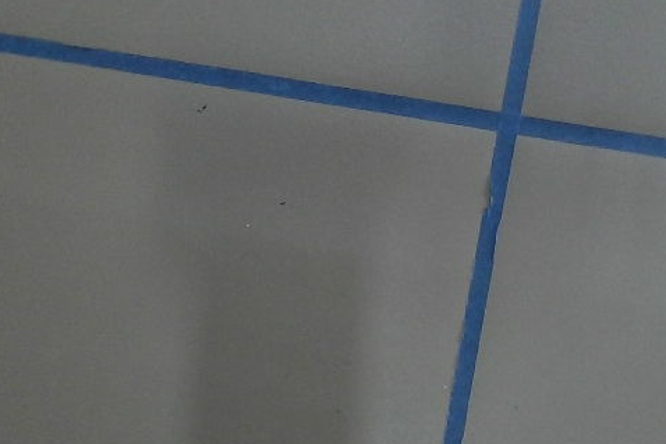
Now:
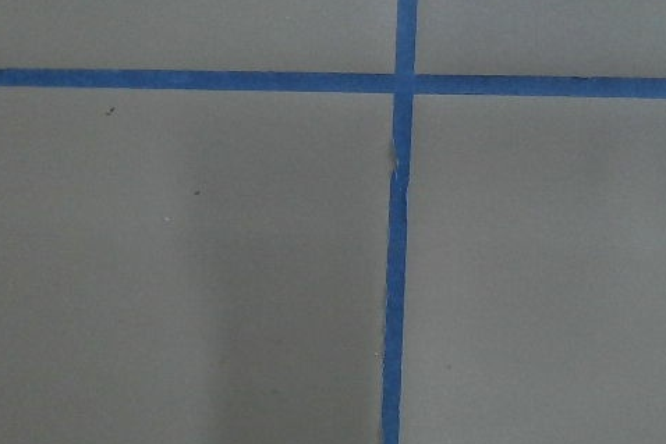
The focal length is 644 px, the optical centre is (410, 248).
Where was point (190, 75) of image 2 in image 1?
[292, 84]
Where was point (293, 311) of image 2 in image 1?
[366, 334]
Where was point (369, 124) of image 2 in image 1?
[469, 159]
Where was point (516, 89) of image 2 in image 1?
[618, 145]
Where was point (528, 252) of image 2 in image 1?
[609, 305]
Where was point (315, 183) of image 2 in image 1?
[406, 209]
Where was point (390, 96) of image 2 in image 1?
[493, 134]
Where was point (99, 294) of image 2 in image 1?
[166, 294]
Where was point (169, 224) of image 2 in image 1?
[250, 232]
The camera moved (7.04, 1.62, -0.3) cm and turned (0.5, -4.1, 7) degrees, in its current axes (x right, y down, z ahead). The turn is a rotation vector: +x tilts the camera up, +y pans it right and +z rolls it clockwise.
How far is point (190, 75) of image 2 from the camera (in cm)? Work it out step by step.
Match in image 1: (292, 84)
Lens distortion: small
Corrected for the turn = (292, 84) rotated by (-0.5, 4.1, -7) degrees = (321, 104)
Parallax in x = 321 - 190 = 131 px
Pixels from centre = 321 - 410 = -89 px
Depth = (focal length × move right - pixels from centre × move ahead) / parallax = (644 × 7.04 - (-89) × (-0.3)) / 131 = (4533.76 - 26.7) / 131 = 4507.06 / 131 = 34.4 cm
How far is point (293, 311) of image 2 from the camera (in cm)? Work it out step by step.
Match in image 1: (366, 334)
Lens distortion: small
Corrected for the turn = (366, 334) rotated by (-0.5, 4.1, -7) degrees = (423, 341)
Parallax in x = 423 - 293 = 130 px
Pixels from centre = 423 - 410 = 13 px
Depth = (focal length × move right - pixels from centre × move ahead) / parallax = (644 × 7.04 - 13 × (-0.3)) / 130 = (4533.76 - (-3.9)) / 130 = 4537.66 / 130 = 34.9 cm
